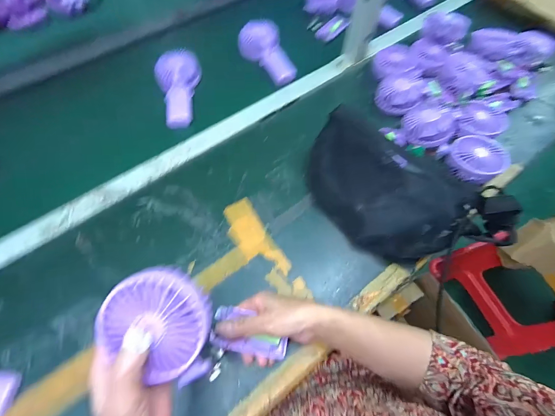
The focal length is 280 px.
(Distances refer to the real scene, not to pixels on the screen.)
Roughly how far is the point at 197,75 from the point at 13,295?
1.687ft

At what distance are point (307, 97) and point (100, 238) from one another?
1.589 ft

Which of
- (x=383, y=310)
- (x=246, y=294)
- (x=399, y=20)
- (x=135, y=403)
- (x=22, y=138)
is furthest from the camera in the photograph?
(x=383, y=310)

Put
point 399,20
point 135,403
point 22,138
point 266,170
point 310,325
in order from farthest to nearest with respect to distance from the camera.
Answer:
point 399,20, point 22,138, point 266,170, point 310,325, point 135,403

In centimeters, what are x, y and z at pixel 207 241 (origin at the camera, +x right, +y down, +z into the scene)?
(-11.5, 5.5, 45.3)

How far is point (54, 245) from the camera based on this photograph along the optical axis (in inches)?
17.35

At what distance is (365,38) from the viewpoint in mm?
609

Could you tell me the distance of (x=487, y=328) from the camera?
3.371 feet

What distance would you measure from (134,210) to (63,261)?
0.414 feet

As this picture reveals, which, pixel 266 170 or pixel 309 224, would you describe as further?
pixel 266 170

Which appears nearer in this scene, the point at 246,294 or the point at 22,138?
the point at 246,294

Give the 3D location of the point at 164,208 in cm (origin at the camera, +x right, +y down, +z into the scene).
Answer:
(-19.9, 0.0, 48.2)

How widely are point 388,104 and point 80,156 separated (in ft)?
2.349

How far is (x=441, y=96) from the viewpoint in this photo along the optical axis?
57.6 cm

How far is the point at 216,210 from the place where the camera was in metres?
0.480

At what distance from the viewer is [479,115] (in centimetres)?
53.5

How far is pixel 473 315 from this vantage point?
3.476 ft

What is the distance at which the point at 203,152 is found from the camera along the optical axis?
0.534 meters

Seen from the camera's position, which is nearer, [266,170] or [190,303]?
[190,303]

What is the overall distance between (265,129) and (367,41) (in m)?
0.323

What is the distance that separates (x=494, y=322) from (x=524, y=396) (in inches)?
39.13

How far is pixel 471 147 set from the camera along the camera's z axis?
1.649ft

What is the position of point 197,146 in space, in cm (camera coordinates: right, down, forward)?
(-15.8, -12.2, 54.0)
